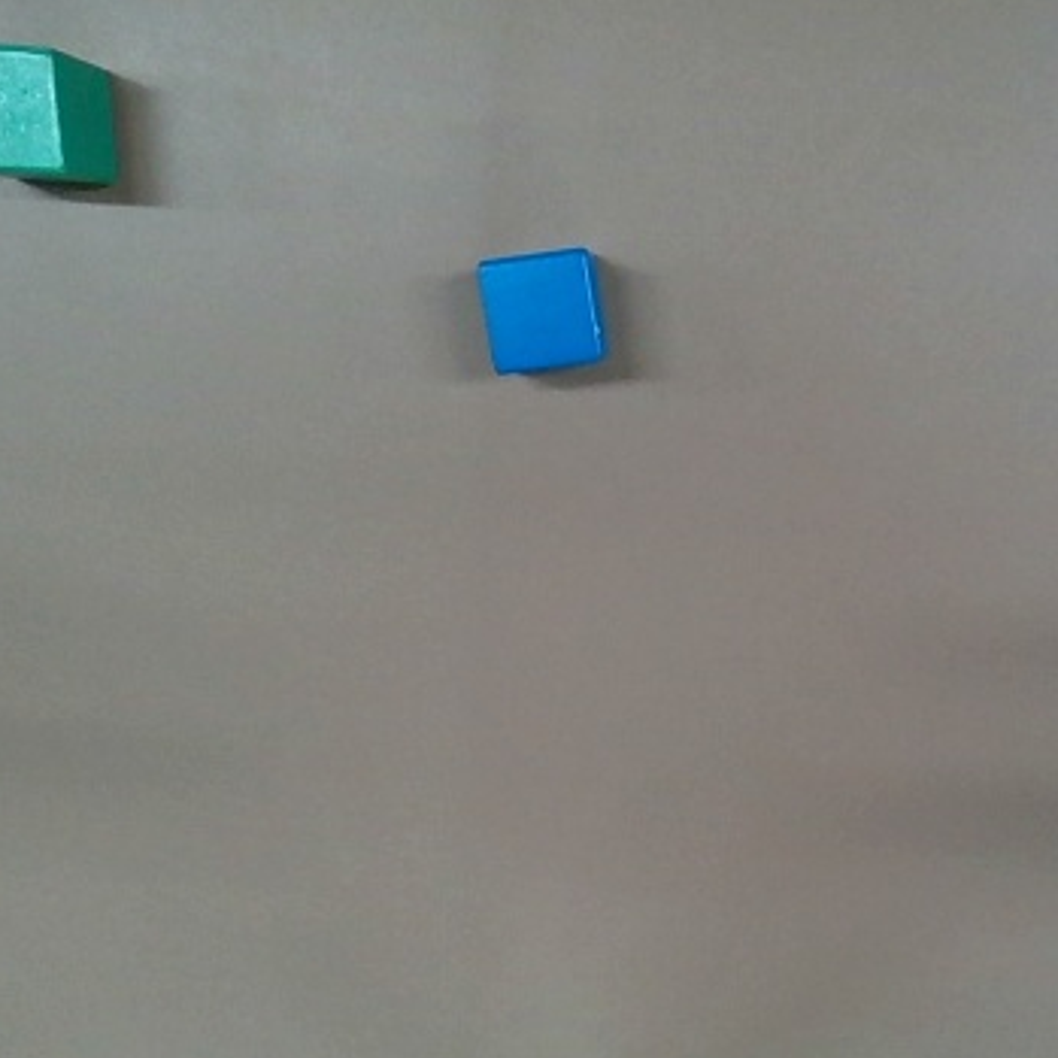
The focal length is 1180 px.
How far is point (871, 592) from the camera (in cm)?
61.5
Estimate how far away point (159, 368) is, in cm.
57.7
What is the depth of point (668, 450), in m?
0.592
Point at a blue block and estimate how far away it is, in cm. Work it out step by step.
Position in the image: (544, 298)
Opposite edges: (534, 256), (550, 367)
Size in pixels = √((550 - 534)² + (367 - 256)²) = 112 px
Real size ≈ 4.8 cm
Distance = focal length × real size / size in pixels = 1180 × 4.8 / 112 = 50.6 cm
